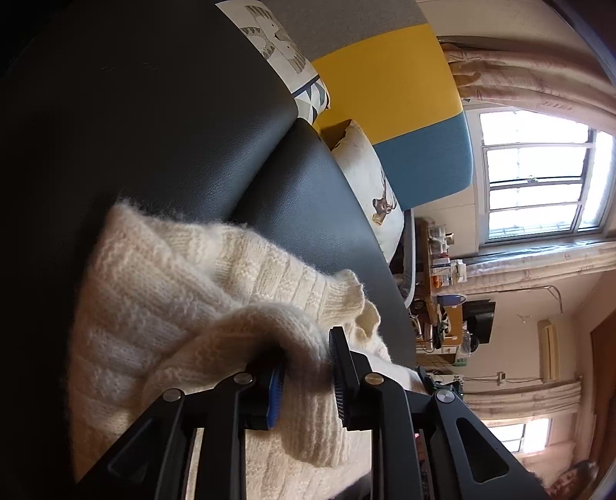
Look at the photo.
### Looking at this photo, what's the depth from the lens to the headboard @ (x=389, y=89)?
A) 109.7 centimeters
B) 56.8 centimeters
B

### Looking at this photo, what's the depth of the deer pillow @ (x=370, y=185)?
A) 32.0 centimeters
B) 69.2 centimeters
B

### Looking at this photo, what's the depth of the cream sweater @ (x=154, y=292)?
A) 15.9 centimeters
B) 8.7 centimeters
B

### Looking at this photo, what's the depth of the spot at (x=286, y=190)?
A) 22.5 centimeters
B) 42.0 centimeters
A

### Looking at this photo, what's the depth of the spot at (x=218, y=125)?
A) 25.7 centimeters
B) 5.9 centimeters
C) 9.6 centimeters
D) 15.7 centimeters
D

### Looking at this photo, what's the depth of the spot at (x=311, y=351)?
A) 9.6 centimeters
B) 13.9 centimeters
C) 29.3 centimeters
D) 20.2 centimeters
A

